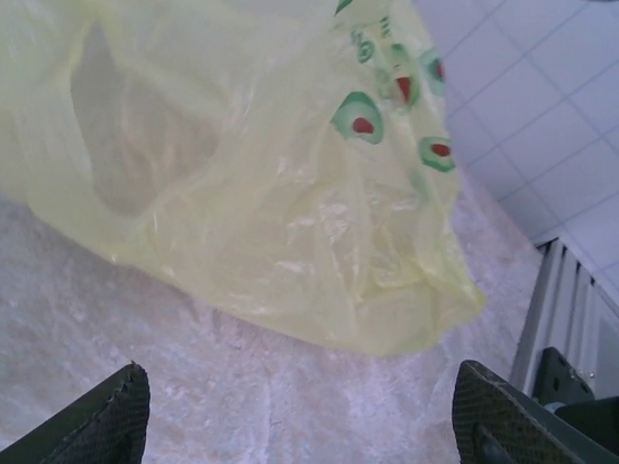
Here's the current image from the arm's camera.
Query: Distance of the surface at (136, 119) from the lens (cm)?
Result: 27.5 cm
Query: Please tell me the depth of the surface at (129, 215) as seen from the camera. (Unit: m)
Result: 0.249 m
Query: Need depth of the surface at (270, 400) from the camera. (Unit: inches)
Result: 10.1 in
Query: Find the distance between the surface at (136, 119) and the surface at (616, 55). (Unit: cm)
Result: 51.4 cm
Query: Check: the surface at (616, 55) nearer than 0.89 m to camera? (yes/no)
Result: Yes
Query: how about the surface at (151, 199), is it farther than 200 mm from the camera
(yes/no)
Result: Yes
